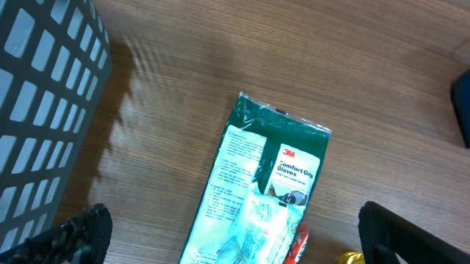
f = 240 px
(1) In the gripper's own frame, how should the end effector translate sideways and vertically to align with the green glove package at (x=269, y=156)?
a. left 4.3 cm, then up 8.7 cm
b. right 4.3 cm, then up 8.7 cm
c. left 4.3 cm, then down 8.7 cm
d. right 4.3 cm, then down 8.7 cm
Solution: d.
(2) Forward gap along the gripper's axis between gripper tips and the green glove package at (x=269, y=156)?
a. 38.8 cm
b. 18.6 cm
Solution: b.
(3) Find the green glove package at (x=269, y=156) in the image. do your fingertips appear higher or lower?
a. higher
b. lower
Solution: b.
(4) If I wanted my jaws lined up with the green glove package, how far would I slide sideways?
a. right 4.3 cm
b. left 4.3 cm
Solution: a.
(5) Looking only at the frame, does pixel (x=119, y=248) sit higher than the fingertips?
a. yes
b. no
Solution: b.
